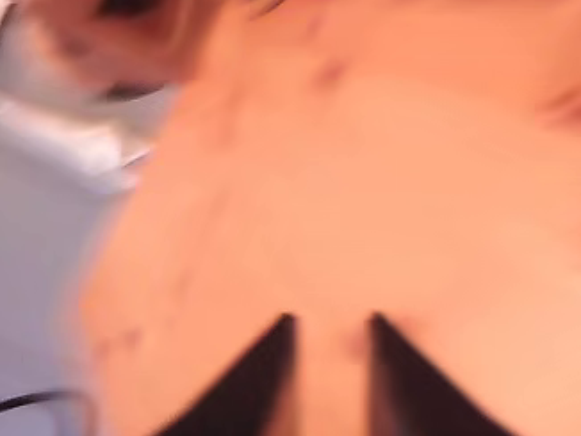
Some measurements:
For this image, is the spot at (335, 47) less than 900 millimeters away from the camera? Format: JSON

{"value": true}

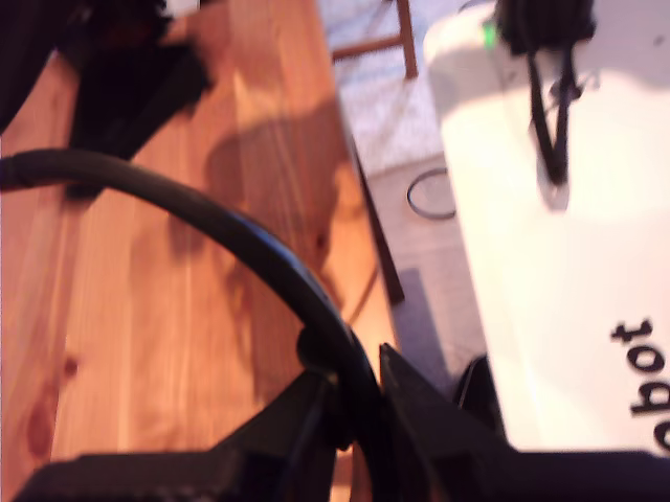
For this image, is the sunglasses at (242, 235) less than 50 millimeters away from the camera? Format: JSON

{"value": false}

